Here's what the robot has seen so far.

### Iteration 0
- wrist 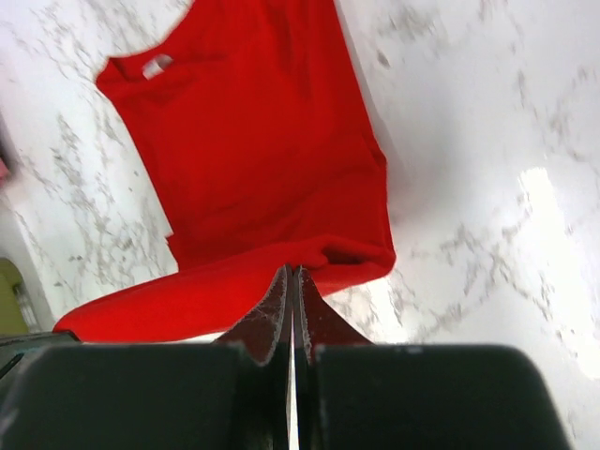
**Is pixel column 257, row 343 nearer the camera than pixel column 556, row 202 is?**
Yes

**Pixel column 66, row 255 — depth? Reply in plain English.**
The range from the camera to pixel column 66, row 255 is 20.3 inches.

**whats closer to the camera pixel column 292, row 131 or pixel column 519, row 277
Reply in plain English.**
Looking at pixel column 292, row 131 and pixel column 519, row 277, the camera sits closer to pixel column 519, row 277.

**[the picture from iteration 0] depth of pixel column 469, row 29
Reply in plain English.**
As far as I can tell, pixel column 469, row 29 is 9.3 inches from the camera.

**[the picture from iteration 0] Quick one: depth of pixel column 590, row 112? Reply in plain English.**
The distance from the camera to pixel column 590, row 112 is 8.6 inches.


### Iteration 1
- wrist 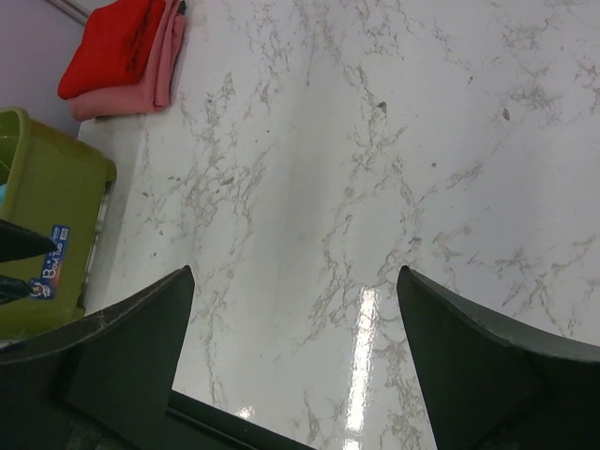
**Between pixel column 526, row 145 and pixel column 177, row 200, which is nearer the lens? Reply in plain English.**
In the depth comparison of pixel column 177, row 200 and pixel column 526, row 145, the closer one is pixel column 526, row 145.

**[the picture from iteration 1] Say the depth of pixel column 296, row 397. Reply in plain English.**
Pixel column 296, row 397 has a depth from the camera of 16.0 inches.

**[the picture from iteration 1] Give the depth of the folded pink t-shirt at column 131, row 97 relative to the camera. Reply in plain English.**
The folded pink t-shirt at column 131, row 97 has a depth from the camera of 24.8 inches.

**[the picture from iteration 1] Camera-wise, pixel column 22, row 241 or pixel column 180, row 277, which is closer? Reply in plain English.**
Of the two, pixel column 22, row 241 and pixel column 180, row 277, the one nearest the camera is pixel column 180, row 277.

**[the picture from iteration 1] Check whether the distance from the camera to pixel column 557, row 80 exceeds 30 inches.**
No

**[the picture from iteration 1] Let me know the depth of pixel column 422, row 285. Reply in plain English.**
Along the camera's viewing axis, pixel column 422, row 285 is 4.8 inches out.

